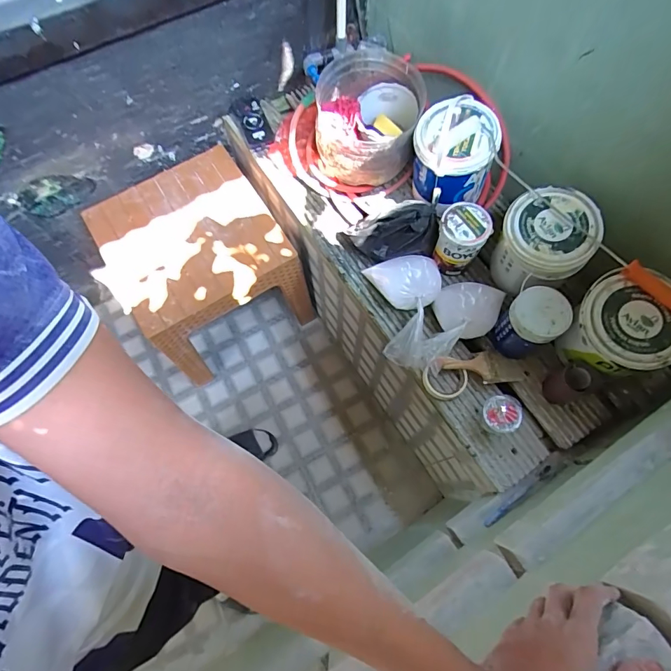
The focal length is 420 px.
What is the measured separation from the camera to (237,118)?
45.26 inches

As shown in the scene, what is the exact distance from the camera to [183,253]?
3.800 ft

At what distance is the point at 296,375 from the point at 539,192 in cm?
97.5

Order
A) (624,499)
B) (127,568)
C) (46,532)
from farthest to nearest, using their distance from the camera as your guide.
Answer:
(624,499), (127,568), (46,532)

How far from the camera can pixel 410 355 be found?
93.2 cm

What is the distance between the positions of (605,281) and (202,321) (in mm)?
945

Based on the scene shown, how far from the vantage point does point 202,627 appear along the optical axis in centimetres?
127.3

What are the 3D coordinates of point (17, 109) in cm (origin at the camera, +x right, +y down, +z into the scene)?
(-66.2, -47.1, 88.1)

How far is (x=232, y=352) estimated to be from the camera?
155.6 centimetres

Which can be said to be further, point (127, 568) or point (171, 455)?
point (127, 568)

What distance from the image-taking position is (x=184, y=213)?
118.4 cm

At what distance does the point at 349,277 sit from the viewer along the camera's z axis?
1.053 m

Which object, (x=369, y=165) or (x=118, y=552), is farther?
(x=369, y=165)

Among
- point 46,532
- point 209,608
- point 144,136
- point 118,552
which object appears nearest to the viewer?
point 46,532

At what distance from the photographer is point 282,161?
1.133 meters

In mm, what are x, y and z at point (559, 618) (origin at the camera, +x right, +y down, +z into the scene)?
(182, 229, 342)

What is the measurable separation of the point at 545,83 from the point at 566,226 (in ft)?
0.915

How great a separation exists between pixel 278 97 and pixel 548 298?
923 millimetres

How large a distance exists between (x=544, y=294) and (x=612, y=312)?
0.118 metres

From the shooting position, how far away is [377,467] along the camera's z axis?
142.8 centimetres

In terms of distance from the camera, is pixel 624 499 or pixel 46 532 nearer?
pixel 46 532

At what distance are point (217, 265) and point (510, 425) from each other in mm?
826

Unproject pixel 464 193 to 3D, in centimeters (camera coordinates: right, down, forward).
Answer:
(30.5, -33.5, 99.8)
